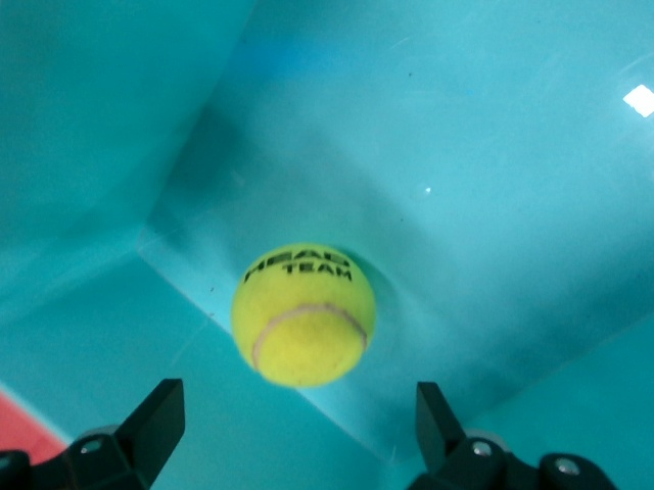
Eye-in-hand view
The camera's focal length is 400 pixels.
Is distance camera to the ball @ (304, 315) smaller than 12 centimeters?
No.
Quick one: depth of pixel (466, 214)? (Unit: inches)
Roughly 6.9 inches from the viewpoint.
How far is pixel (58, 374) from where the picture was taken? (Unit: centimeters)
About 18.5 centimeters from the camera.
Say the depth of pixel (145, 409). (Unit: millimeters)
It's roughly 125 millimeters from the lens.
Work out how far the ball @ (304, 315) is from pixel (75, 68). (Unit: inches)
Best guess: 4.6 inches.
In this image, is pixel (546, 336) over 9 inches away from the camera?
No.
